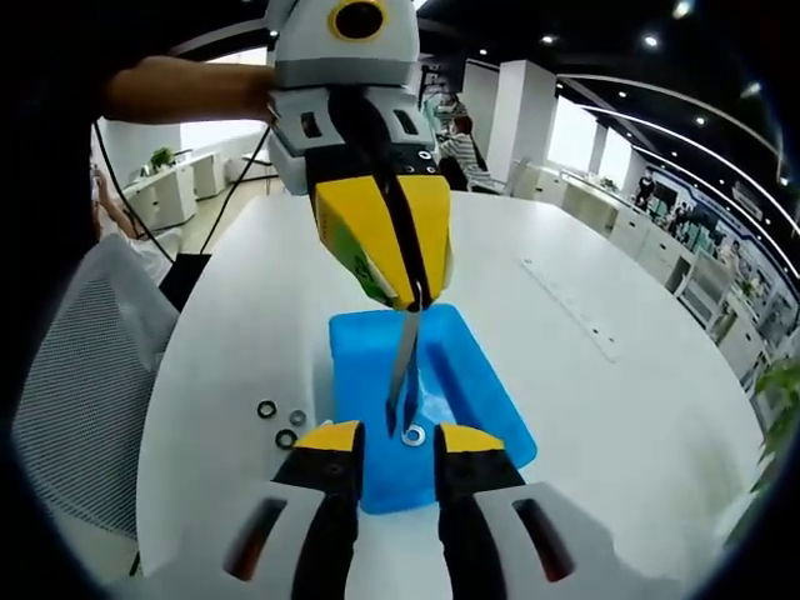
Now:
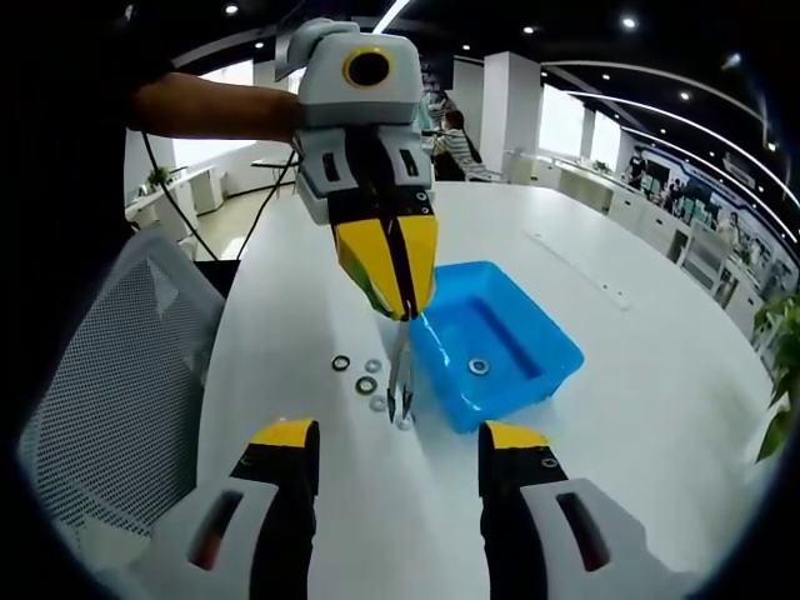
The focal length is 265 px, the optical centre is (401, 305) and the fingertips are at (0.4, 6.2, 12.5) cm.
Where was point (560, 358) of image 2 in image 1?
[509, 438]
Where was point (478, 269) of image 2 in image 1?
[437, 313]
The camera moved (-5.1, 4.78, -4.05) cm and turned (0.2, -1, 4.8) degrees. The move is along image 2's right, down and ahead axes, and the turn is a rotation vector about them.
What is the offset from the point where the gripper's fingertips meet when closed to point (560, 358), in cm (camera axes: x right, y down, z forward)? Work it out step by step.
In image 1: (509, 438)
Lens distortion: too large to triangulate
Estimated depth ≈ 20.6 cm
Right of the camera ≈ 14.4 cm
Down from the camera ≈ 4.8 cm
From the fingertips = (right, down, depth) - fingertips = (14.4, 4.8, 20.6) - (0.4, 6.2, 12.5) = (14.0, -1.4, 8.1) cm
Would the fingertips close on that exact spot? no
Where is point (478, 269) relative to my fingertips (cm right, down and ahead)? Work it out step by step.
In image 1: (437, 313)
Lens distortion: small
With the camera's turn undone = (437, 313) rotated by (-0.2, 1, -4.8) degrees = (442, 311)
Disparity in y = 311 - 269 = 42 px
Pixels from centre = 311 - 305 = 6 px
Depth = (focal length · move down - pixels from centre · move ahead) / disparity = (265 · 4.78 - 6 · (-4.05)) / 42 = (1266.7 - (-24.3)) / 42 = 1291 / 42 = 30.7 cm
Right of the camera ≈ 9.2 cm
Down from the camera ≈ -4.4 cm
From the fingertips = (right, down, depth) - fingertips = (9.2, -4.4, 30.7) - (0.4, 6.2, 12.5) = (8.8, -10.6, 18.2) cm
Would the fingertips close on that exact spot? no
